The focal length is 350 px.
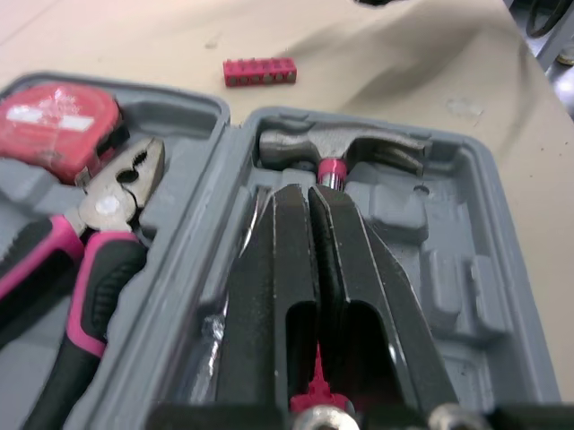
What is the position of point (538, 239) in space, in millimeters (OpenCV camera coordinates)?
(107, 10, 148)

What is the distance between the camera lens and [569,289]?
132 mm

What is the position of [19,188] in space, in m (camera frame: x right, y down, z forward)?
(-0.110, -0.011, 0.141)

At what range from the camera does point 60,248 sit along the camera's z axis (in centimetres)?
12.3

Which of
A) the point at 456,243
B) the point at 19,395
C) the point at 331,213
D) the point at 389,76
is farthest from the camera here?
the point at 389,76

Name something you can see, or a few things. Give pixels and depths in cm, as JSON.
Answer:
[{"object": "red tape measure", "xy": [58, 116], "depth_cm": 16.0}, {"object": "hammer", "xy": [341, 149], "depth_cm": 16.0}, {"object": "pliers", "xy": [108, 206], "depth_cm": 14.0}]

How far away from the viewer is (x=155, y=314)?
10.9 cm

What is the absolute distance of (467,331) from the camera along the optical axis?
114mm

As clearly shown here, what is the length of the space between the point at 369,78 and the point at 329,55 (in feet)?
0.143

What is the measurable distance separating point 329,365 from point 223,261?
0.071m

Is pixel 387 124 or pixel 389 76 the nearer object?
pixel 387 124

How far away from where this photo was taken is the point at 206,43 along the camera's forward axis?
0.902 ft

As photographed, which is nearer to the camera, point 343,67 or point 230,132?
point 230,132

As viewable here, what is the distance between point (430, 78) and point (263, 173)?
0.157m

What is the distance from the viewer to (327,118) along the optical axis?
0.174 metres

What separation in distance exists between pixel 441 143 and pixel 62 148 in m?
0.173

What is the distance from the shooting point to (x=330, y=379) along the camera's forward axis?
2.58 inches

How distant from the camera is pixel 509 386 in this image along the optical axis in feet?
0.341
